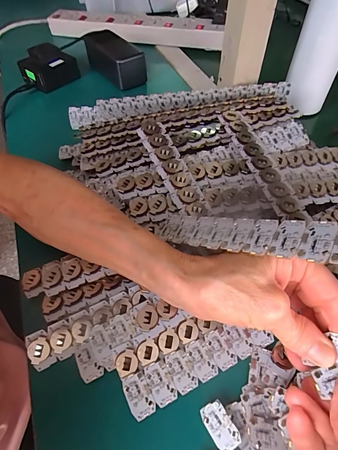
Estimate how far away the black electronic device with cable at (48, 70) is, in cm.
48.7
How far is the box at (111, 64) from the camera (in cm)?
50.3
